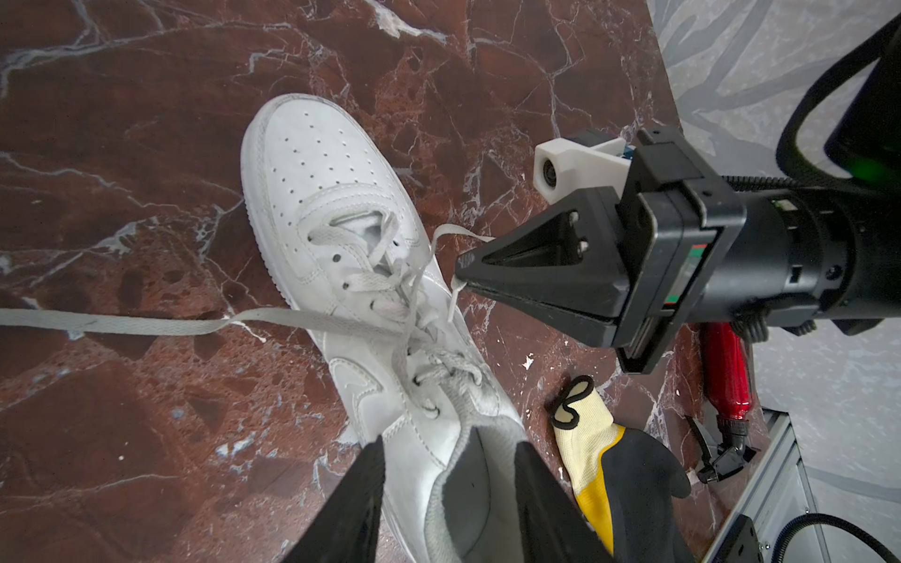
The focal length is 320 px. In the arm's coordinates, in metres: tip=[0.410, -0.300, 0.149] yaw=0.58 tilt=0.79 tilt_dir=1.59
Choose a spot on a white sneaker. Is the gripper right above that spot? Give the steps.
White sneaker: pixel (342, 241)
Where the gripper would land: (398, 429)
Error right in the image ≈ -0.023 m
Error up in the image ≈ 0.076 m
Image right, in the arm's axes = (cos(yaw), sin(yaw)) = (cos(0.58), sin(0.58)) = (0.836, 0.548)
Image up, in the arm's axes = (-sin(yaw), cos(yaw)) = (-0.548, 0.836)
Move = error right * image right + error up * image up = -0.023 * (0.836, 0.548) + 0.076 * (-0.548, 0.836) = (-0.061, 0.051) m
Goal = tip + move = (0.410, -0.300) + (-0.061, 0.051) = (0.349, -0.249) m
Length of the move = sqrt((-0.061)^2 + 0.051^2) = 0.080 m
Lined up (within 0.02 m)? 0.080 >= 0.02, so no
